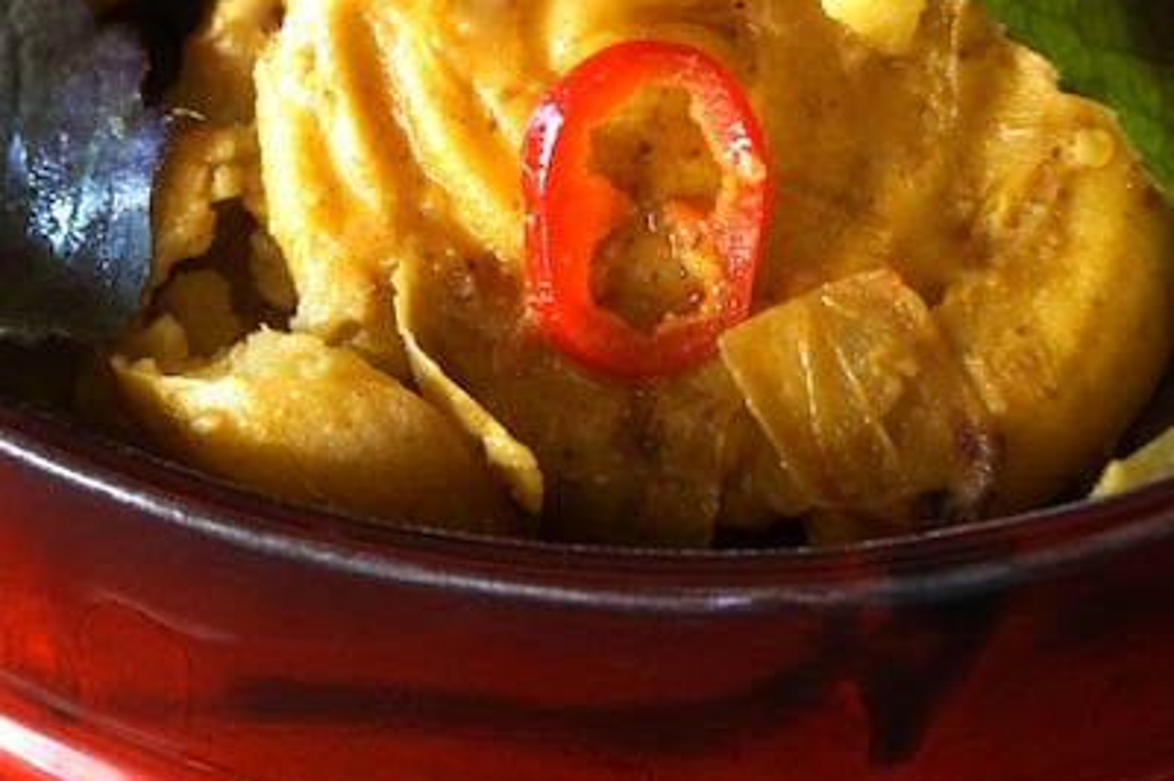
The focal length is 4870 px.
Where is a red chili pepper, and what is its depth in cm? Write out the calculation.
Pixel: (641, 206)
Opposite edges: (626, 380), (655, 42)
Size in pixels = √((655 − 626)² + (380 − 42)²) = 339 px
Physical size ≈ 1.9 cm
Distance = focal length × physical size ÷ size in pixels = 4870 × 1.9 ÷ 339 = 27.3 cm
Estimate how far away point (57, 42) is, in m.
0.288
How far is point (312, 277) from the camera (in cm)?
28.0
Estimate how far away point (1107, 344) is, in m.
0.275
